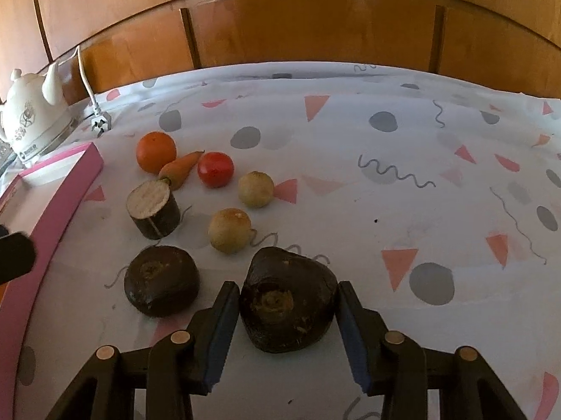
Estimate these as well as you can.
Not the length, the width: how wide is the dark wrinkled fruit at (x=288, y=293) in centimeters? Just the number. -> 4.0
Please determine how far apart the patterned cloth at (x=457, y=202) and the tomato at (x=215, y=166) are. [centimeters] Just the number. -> 19.0
